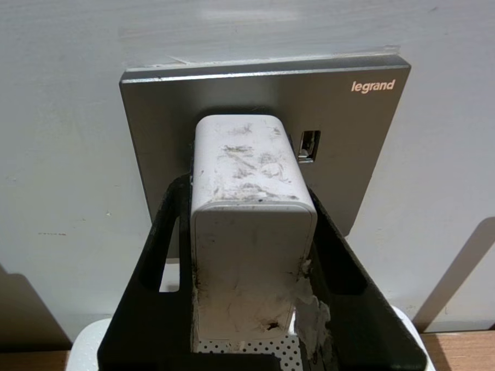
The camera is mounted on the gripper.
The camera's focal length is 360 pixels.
1. In a per-half count of items, which half's total, right or left, does the square brushed-grey metal wall socket located at (331, 96) add to?
(A) left (B) right
B
2. Sweeping the small white cube-shaped adapter located at (253, 209) farther from the square brushed-grey metal wall socket located at (331, 96): fingers go on which side of the small white cube-shaped adapter located at (253, 209), left or right, in the camera view?
(A) left (B) right
B
3. When handing tools across in bottom-to-top image order, which of the small white cube-shaped adapter located at (253, 209) or the square brushed-grey metal wall socket located at (331, 96) passes over last?
(A) the small white cube-shaped adapter (B) the square brushed-grey metal wall socket
B
